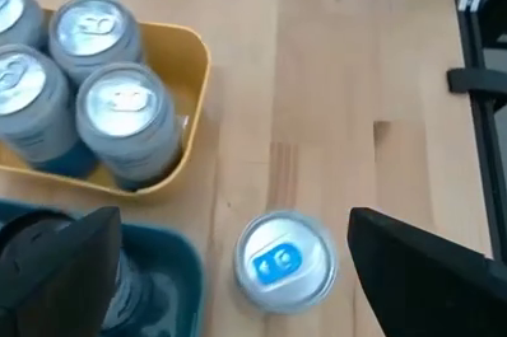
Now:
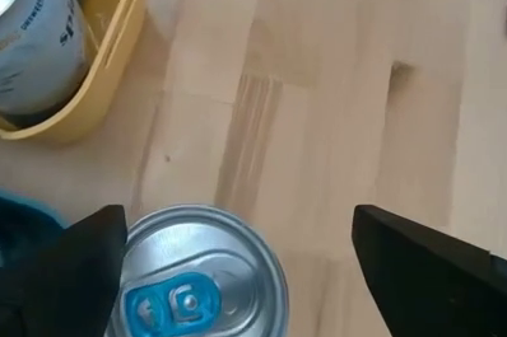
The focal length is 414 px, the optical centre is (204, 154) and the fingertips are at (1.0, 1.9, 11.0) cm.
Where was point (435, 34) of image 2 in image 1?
[398, 98]
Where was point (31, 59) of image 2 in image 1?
[159, 145]
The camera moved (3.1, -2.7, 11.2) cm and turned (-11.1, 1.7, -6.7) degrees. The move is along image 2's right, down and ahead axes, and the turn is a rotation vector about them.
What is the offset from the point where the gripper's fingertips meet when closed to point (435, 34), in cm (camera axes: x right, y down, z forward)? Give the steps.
In image 1: (398, 98)
Lens distortion: small
Corrected for the turn = (398, 98) rotated by (11.1, -1.7, 6.7) degrees = (401, 38)
Parallax in x = 401 − 435 = -34 px
Pixels from centre = 401 − 204 = 197 px
Depth = (focal length × move right − pixels from centre × move ahead) ÷ parallax = (414 × 3.1 − 197 × 11.2) ÷ (-34) = (1283.4 − 2206.4) ÷ (-34) = -923 ÷ (-34) = 27.1 cm
Right of the camera = (x − centre x) × depth ÷ focal length = (435 − 204) × 27.1 ÷ 414 = 15.1 cm
Down from the camera = (y − centre y) × depth ÷ focal length = (34 − 154) × 27.1 ÷ 414 = -7.9 cm
Offset = (right, down, depth) − fingertips = (15.1, -7.9, 27.1) − (1.0, 1.9, 11.0) = (14.1, -9.8, 16.1) cm
Is that point where the fingertips would close? no
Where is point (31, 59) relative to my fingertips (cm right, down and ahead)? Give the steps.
In image 1: (159, 145)
Lens distortion: small
Corrected for the turn = (159, 145) rotated by (11.1, -1.7, 6.7) degrees = (151, 57)
Parallax in x = 151 − 31 = 120 px
Pixels from centre = 151 − 204 = -53 px
Depth = (focal length × move right − pixels from centre × move ahead) ÷ parallax = (414 × 3.1 − (-53) × 11.2) ÷ 120 = (1283.4 − (-593.6)) ÷ 120 = 1877 ÷ 120 = 15.6 cm
Right of the camera = (x − centre x) × depth ÷ focal length = (31 − 204) × 15.6 ÷ 414 = -6.5 cm
Down from the camera = (y − centre y) × depth ÷ focal length = (59 − 154) × 15.6 ÷ 414 = -3.6 cm
Offset = (right, down, depth) − fingertips = (-6.5, -3.6, 15.6) − (1.0, 1.9, 11.0) = (-7.5, -5.5, 4.6) cm
Is that point where the fingertips would close? no
